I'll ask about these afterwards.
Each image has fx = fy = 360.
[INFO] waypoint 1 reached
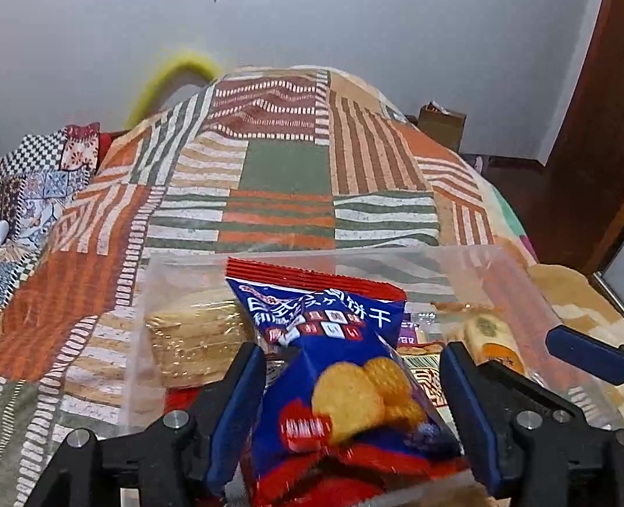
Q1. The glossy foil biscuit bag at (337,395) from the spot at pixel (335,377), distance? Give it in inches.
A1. About 0.3 inches

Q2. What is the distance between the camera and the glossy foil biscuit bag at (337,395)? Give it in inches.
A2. About 4.3 inches

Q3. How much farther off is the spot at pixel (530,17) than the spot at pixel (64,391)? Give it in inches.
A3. About 43.9 inches

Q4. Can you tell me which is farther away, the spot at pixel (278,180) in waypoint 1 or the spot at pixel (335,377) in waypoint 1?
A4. The spot at pixel (278,180) in waypoint 1

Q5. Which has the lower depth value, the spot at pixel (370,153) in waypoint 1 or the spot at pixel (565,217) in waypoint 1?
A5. The spot at pixel (370,153) in waypoint 1

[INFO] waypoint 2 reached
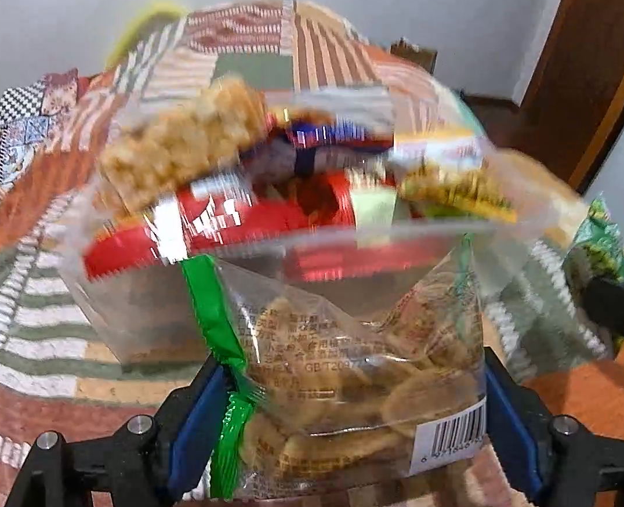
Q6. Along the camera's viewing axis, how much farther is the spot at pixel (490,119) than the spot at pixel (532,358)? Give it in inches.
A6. About 67.7 inches

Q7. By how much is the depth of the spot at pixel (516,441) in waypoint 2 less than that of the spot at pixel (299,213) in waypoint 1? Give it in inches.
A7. 12.4 inches

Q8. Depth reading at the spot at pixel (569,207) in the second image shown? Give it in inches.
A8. About 12.9 inches

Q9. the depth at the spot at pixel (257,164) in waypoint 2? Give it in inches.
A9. About 7.4 inches

